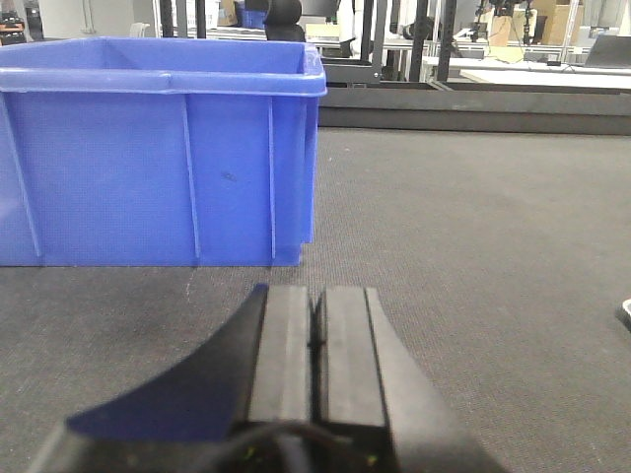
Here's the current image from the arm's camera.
Determine the distance from the spot at pixel <508, 178> to the spot at pixel <527, 101>. [metres]
Answer:
0.365
Now determine: the spot at pixel <479, 265> or the spot at pixel <88, 148>, which is farther from the camera?
Answer:
spot at pixel <479, 265>
Depth to the spot at pixel <336, 219>, please. [metres]
Answer:
0.558
